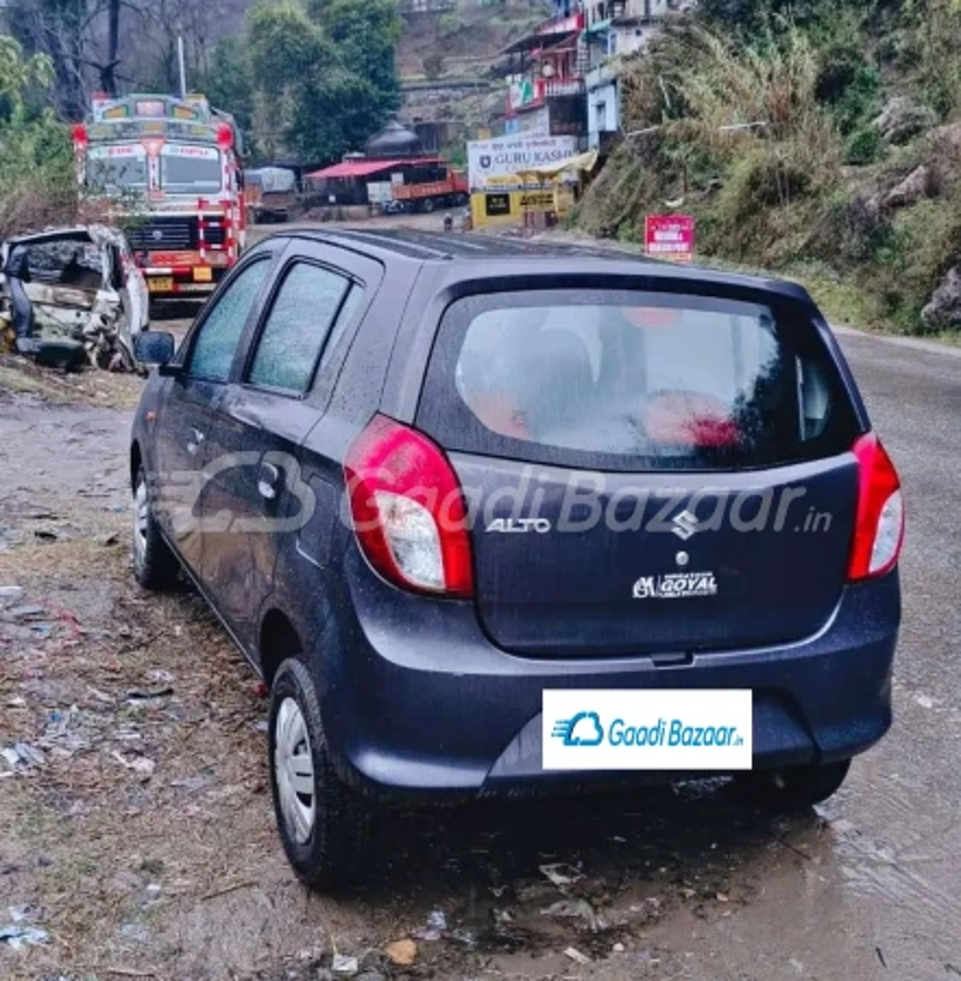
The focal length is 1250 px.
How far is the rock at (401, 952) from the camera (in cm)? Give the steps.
Endpoints: (385, 952), (417, 952)
Physical span: about 8.1 cm
Span in pixels = 417 - 385 = 32 px
Depth = focal length * physical span / span in pixels = 1250 * 8.1 / 32 = 316.4 cm
